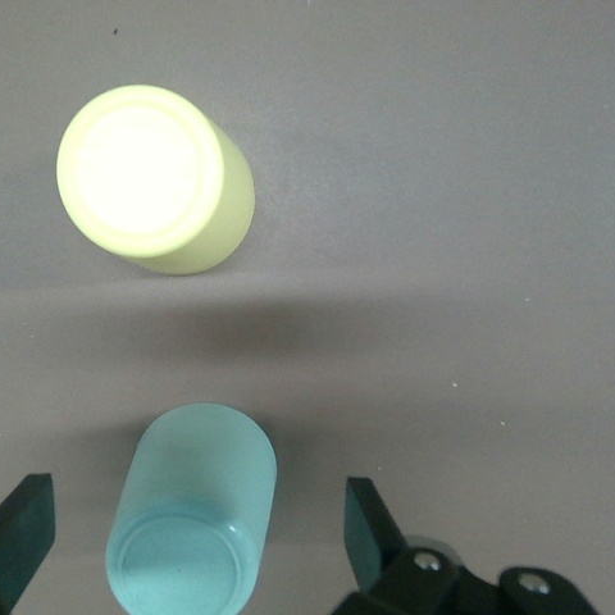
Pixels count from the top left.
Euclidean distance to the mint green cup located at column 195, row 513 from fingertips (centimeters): 1.6
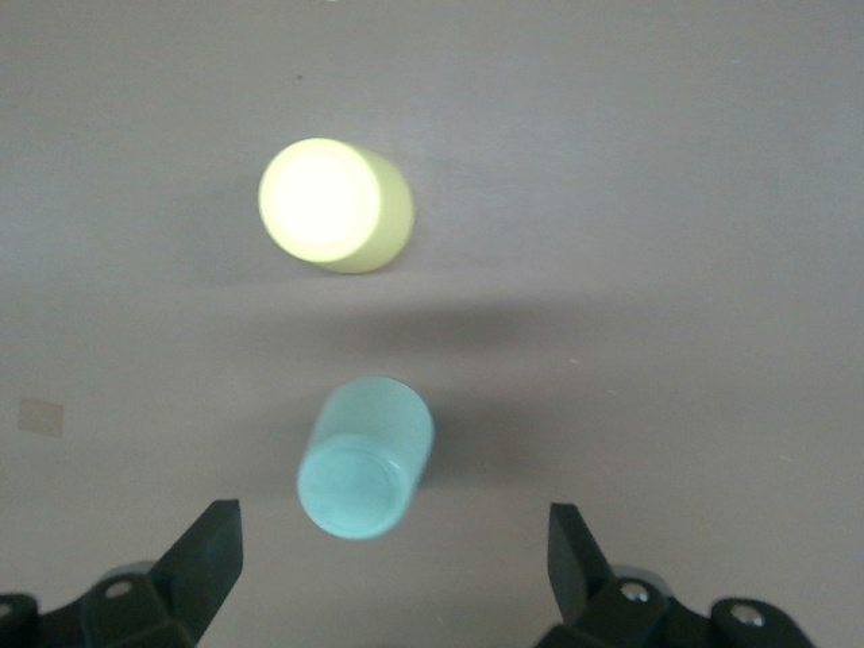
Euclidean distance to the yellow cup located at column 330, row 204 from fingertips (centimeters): 14.3
